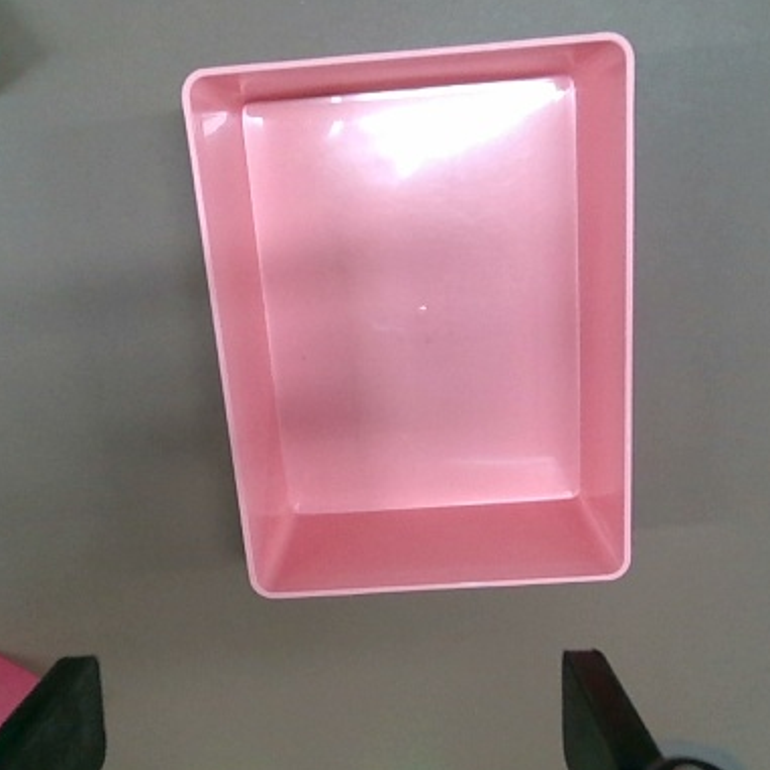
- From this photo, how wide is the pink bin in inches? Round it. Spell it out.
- ten inches
